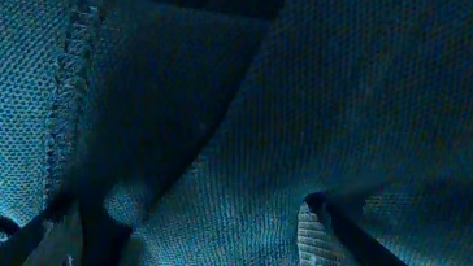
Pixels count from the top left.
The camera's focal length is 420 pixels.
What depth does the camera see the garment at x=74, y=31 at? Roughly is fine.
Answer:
9 centimeters from the camera.
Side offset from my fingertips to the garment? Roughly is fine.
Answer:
2 centimeters to the left to line up with the garment.
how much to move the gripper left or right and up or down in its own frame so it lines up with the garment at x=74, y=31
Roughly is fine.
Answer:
To line the gripper up with the garment at x=74, y=31 in its own frame, it should move 2 centimeters to the left and 4 centimeters up.
